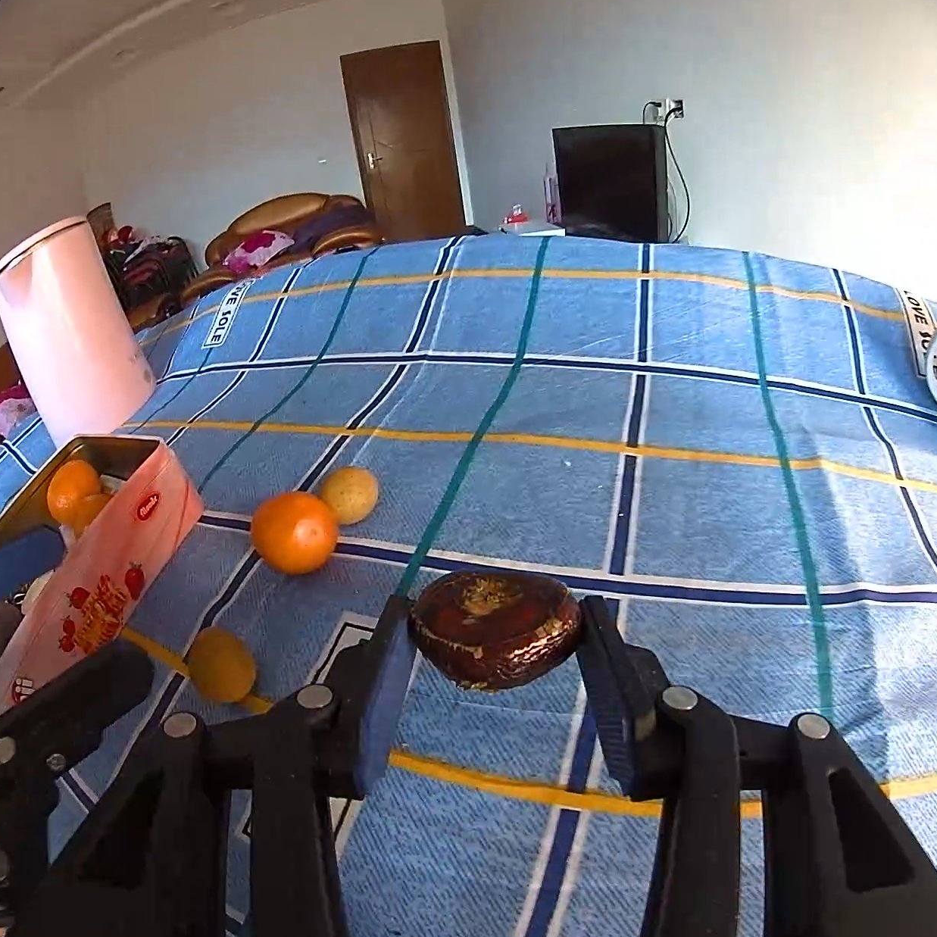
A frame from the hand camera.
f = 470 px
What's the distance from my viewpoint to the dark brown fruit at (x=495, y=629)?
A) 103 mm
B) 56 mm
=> A) 103 mm
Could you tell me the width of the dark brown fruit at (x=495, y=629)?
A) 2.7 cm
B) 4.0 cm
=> B) 4.0 cm
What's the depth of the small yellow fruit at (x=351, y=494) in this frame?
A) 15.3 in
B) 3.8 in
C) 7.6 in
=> C) 7.6 in
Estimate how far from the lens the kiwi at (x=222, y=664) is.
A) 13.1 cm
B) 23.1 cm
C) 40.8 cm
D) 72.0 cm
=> A) 13.1 cm
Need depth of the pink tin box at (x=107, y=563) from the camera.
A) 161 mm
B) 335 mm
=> A) 161 mm
